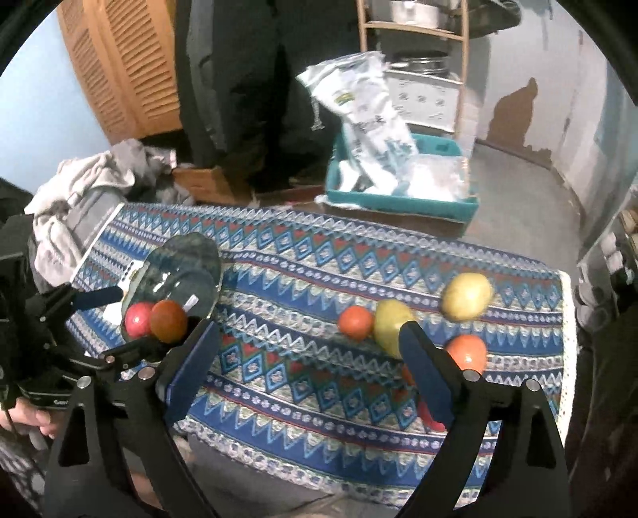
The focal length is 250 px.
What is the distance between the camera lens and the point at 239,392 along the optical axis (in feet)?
0.925

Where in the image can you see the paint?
(518, 116)

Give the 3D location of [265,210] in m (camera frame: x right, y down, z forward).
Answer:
(-0.085, -0.094, 0.475)

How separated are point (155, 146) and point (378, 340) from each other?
1214 millimetres

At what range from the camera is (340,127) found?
593mm

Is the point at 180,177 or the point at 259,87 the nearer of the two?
the point at 259,87

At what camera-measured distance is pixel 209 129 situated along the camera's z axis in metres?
0.609

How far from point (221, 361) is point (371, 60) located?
68.7 centimetres

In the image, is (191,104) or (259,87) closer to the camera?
(259,87)

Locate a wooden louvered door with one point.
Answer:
(119,67)

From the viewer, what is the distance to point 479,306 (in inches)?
10.71

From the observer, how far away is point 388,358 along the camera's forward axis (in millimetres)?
307

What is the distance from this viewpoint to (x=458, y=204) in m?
0.451

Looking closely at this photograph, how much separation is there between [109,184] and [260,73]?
552 millimetres

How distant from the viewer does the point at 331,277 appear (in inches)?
15.16

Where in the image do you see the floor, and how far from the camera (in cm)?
(514,191), 92.9 cm

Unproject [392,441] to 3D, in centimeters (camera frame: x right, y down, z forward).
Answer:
(10.5, 22.9, 23.1)

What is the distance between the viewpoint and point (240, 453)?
23.0 centimetres

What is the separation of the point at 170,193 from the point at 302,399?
1022mm

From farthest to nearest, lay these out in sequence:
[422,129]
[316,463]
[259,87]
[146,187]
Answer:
1. [146,187]
2. [422,129]
3. [259,87]
4. [316,463]
